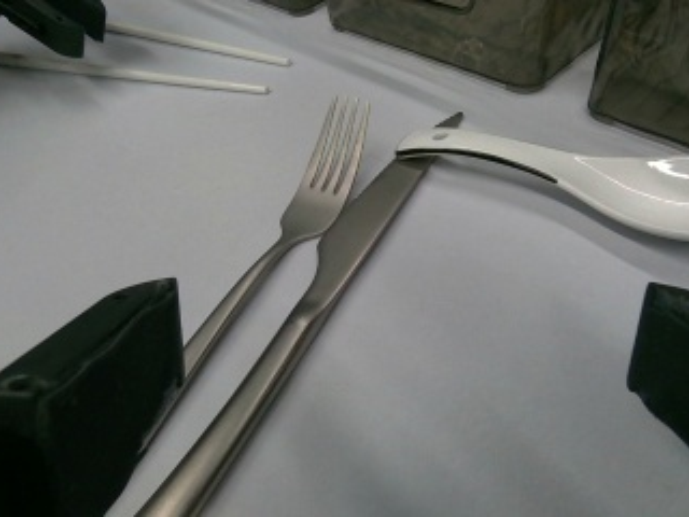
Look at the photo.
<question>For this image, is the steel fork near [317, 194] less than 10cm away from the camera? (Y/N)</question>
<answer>N</answer>
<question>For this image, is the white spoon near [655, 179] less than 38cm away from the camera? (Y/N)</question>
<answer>Y</answer>
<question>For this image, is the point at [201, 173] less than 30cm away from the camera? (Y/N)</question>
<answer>Y</answer>
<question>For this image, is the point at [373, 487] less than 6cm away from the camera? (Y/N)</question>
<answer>N</answer>
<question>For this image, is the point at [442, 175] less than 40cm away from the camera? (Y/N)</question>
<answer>Y</answer>
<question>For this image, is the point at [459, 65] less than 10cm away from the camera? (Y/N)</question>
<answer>N</answer>
